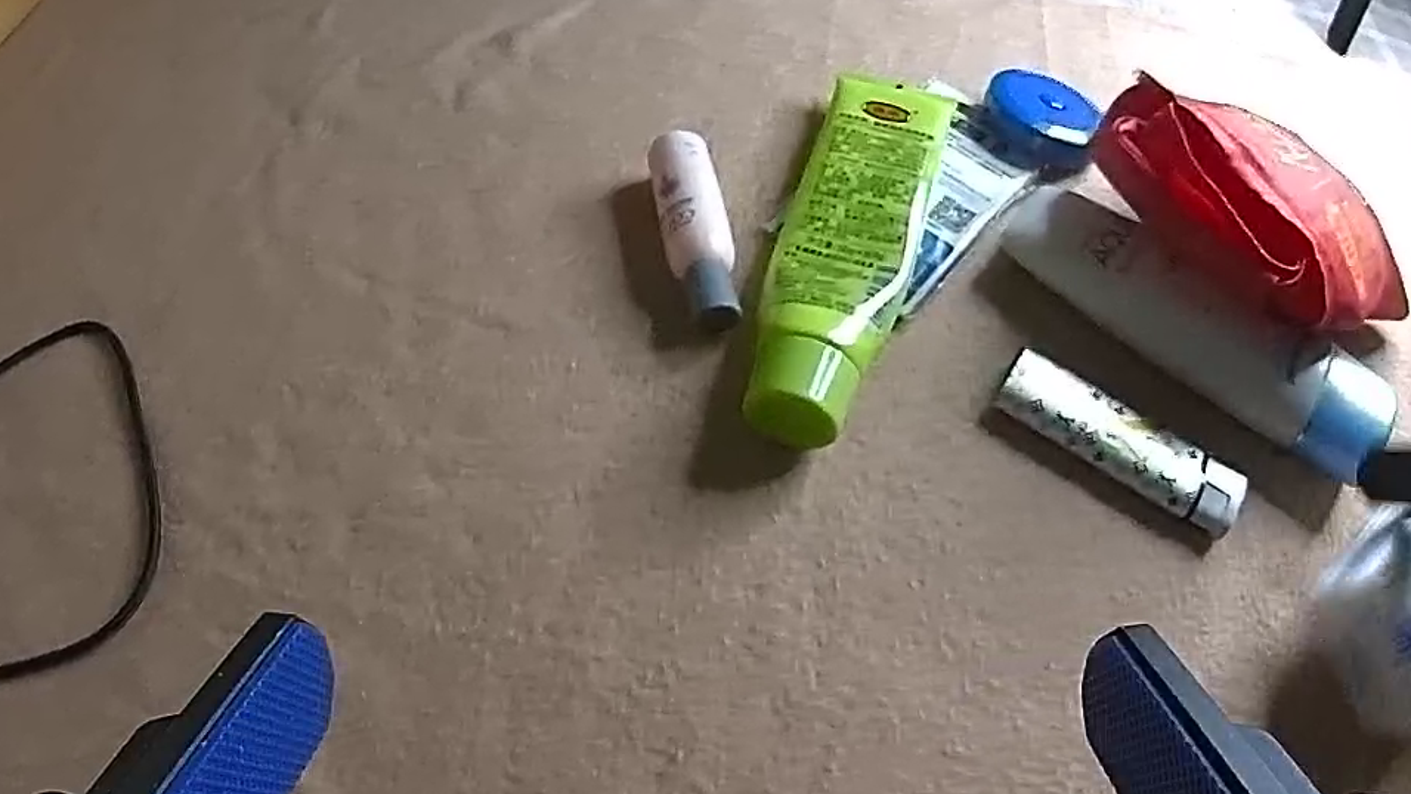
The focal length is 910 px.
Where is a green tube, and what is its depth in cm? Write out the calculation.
Pixel: (839, 263)
Edges: (776, 245), (906, 281)
Apparent span = √((906 − 776)² + (281 − 245)²) = 135 px
Actual span ≈ 4.1 cm
Distance from the camera = focal length × actual span ÷ apparent span = 910 × 4.1 ÷ 135 = 27.6 cm
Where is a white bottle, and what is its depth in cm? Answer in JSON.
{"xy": [1292, 383], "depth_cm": 23.4}
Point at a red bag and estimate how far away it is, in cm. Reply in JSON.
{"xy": [1225, 184], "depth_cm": 23.5}
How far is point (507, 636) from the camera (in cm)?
21.8
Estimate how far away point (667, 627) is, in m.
0.220
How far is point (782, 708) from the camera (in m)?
0.209
